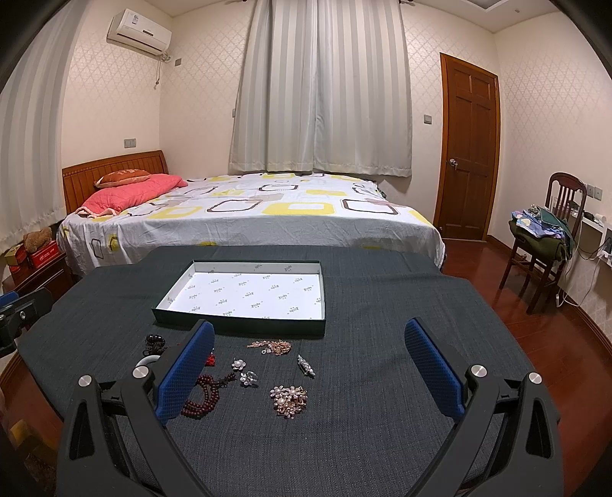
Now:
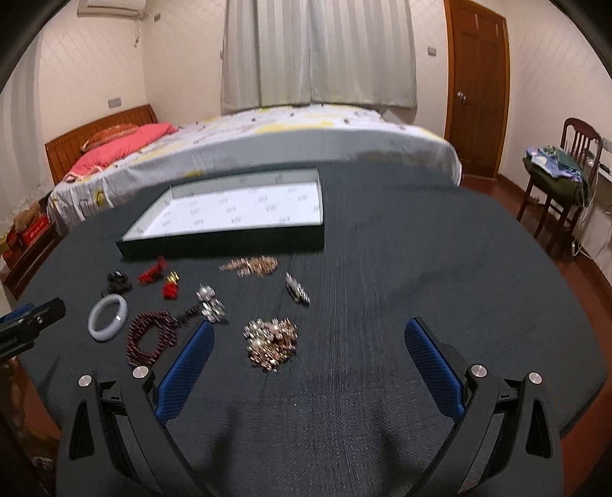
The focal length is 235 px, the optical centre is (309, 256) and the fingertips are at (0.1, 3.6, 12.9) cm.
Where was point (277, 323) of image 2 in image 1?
[294, 388]
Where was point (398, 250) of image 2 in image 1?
[379, 337]
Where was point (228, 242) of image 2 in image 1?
[252, 327]
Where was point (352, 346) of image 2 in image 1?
[342, 404]
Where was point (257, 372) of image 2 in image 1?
[280, 419]
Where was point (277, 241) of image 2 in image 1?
[289, 328]
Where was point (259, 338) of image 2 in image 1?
[282, 397]
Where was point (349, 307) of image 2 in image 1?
[341, 379]
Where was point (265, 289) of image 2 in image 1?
[282, 365]
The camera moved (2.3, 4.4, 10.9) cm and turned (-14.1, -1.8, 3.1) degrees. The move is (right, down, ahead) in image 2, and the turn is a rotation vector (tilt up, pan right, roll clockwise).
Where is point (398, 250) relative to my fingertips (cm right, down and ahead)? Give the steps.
Match in image 1: (379, 337)
Lens distortion: too large to triangulate
Estimated depth ≈ 27.0 cm
Right of the camera ≈ 10.8 cm
Down from the camera ≈ -0.8 cm
Offset = (right, down, depth) - fingertips = (10.8, -0.8, 27.0) - (0.1, 3.6, 12.9) = (10.7, -4.4, 14.1) cm
Would the fingertips close on that exact spot? no
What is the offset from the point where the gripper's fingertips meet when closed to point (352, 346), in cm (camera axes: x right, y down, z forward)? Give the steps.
Match in image 1: (342, 404)
Lens distortion: too large to triangulate
Estimated depth ≈ 18.0 cm
Right of the camera ≈ 3.5 cm
Down from the camera ≈ 7.4 cm
Offset = (right, down, depth) - fingertips = (3.5, 7.4, 18.0) - (0.1, 3.6, 12.9) = (3.4, 3.8, 5.1) cm
Would the fingertips close on that exact spot? no
